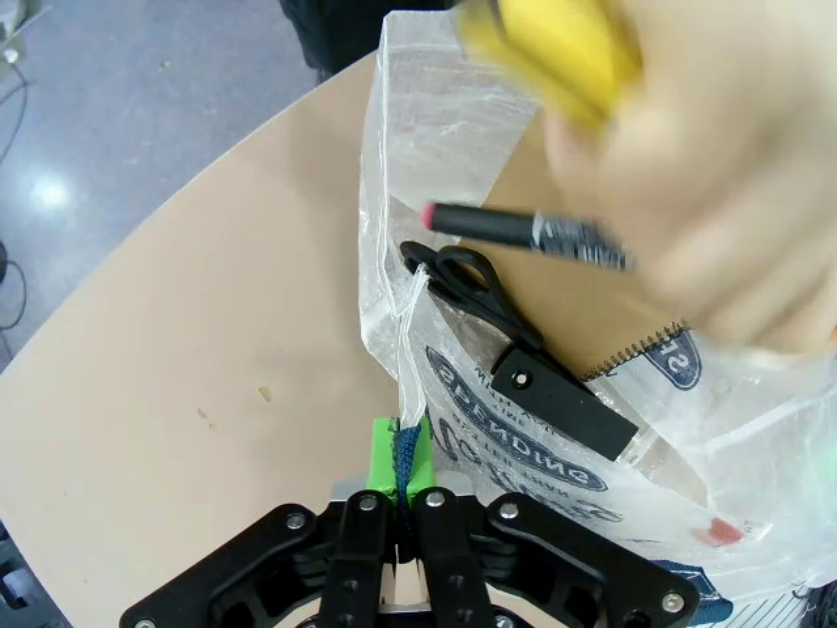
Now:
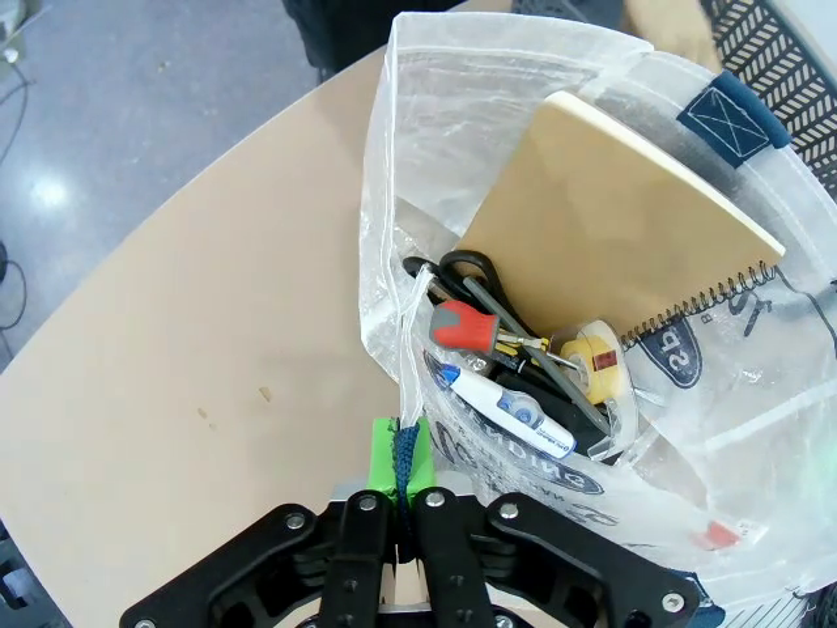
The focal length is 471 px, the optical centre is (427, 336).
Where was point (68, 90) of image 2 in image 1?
[68, 91]
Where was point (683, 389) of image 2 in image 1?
[682, 390]
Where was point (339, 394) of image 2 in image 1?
[338, 395]
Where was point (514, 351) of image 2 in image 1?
moved
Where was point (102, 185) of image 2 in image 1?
[102, 185]
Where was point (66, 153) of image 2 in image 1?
[65, 154]
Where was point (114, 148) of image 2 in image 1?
[114, 148]
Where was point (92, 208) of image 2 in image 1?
[92, 209]
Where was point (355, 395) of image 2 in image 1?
[353, 396]
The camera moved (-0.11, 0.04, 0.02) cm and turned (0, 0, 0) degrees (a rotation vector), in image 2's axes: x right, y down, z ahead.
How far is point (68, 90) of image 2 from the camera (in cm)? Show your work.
In image 1: (68, 91)
Lens distortion: too large to triangulate
Depth by eye ≈ 131.0 cm
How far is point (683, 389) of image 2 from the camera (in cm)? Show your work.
In image 1: (682, 390)
Lens distortion: too large to triangulate
Depth by eye ≈ 31.3 cm
